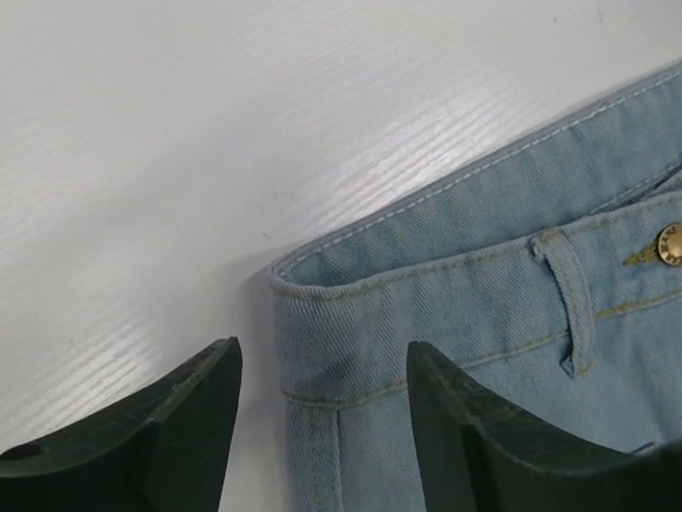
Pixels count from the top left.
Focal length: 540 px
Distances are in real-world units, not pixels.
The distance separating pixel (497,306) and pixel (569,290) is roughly 2.8cm.
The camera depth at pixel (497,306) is 19.8cm.
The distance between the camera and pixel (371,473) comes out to 18.8cm.
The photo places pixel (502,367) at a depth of 19.8cm.
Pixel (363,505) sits 18.8cm from the camera.
